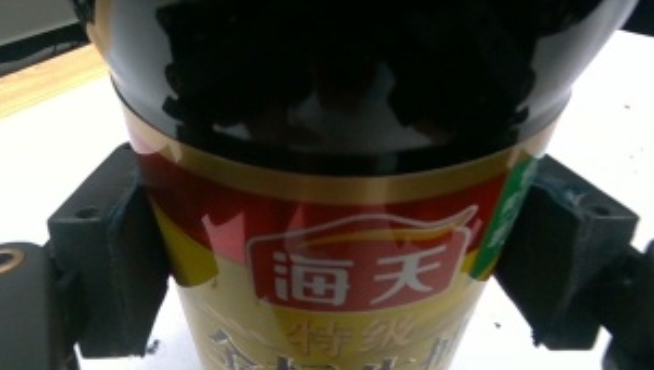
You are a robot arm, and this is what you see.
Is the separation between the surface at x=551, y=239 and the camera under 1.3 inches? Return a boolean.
False

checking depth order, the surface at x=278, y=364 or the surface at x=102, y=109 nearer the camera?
The surface at x=278, y=364.

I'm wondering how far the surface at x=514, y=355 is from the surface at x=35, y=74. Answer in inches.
Roughly 15.0 inches.

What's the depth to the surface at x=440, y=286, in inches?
Roughly 2.5 inches.

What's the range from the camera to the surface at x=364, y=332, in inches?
Roughly 2.6 inches.

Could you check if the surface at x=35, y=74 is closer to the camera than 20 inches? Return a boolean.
True

